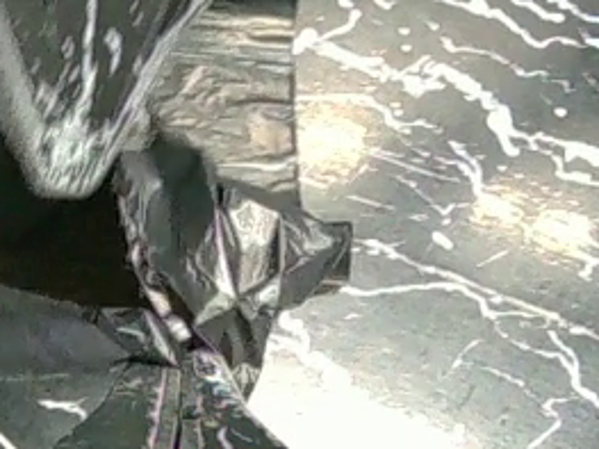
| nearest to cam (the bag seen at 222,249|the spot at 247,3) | bag seen at 222,249 |
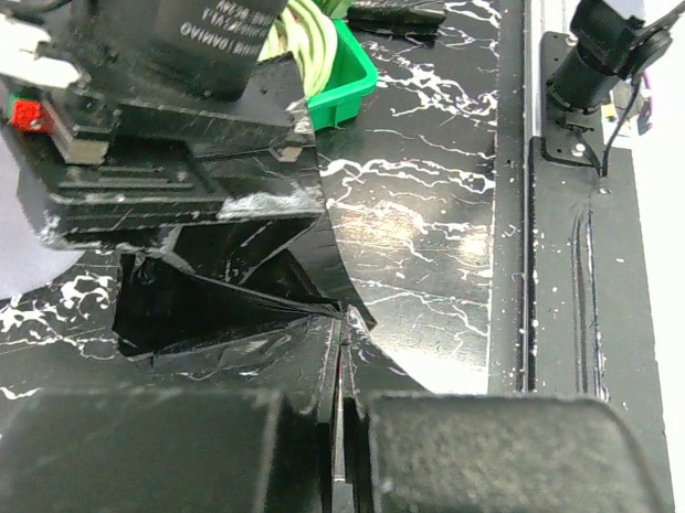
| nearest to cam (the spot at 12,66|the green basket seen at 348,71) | spot at 12,66 |
